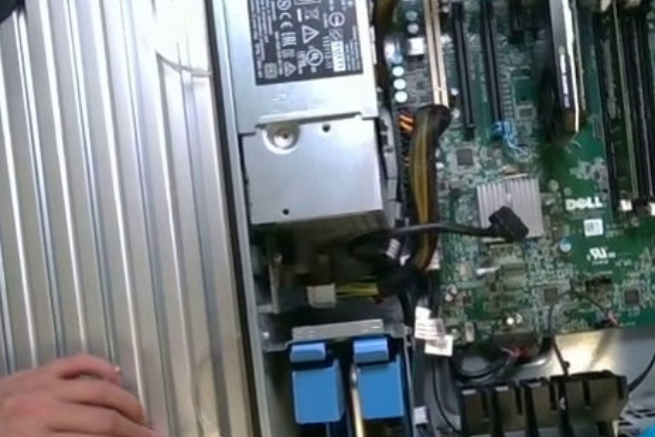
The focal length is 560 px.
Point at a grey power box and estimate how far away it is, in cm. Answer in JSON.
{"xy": [314, 164], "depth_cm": 26.1}
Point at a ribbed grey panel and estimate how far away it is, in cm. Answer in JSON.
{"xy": [101, 164], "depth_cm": 43.5}
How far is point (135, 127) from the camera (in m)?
0.434
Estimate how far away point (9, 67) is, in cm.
43.5
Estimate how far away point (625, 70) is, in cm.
39.4
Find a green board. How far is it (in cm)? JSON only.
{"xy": [580, 222], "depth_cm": 40.7}
